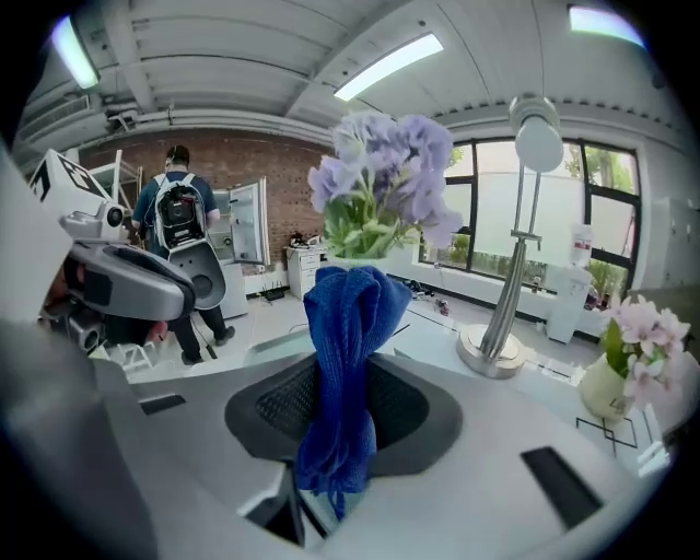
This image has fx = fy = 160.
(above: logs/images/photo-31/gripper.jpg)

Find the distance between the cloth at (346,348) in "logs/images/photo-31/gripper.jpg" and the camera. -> 0.3 ft
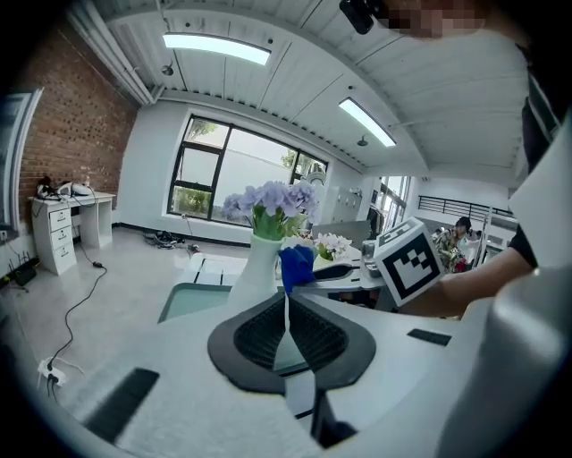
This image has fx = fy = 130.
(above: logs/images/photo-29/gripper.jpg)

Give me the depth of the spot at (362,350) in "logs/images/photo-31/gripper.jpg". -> 0.3 ft
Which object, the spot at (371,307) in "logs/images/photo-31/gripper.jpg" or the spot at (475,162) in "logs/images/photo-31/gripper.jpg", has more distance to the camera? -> the spot at (475,162) in "logs/images/photo-31/gripper.jpg"
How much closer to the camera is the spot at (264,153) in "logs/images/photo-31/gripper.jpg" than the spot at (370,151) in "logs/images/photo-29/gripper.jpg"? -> 2.5 ft
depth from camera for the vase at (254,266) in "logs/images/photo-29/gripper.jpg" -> 0.7 ft
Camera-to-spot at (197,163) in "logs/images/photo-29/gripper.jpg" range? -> 7.8 ft
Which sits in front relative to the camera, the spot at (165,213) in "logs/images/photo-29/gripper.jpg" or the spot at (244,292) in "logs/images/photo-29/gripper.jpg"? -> the spot at (244,292) in "logs/images/photo-29/gripper.jpg"
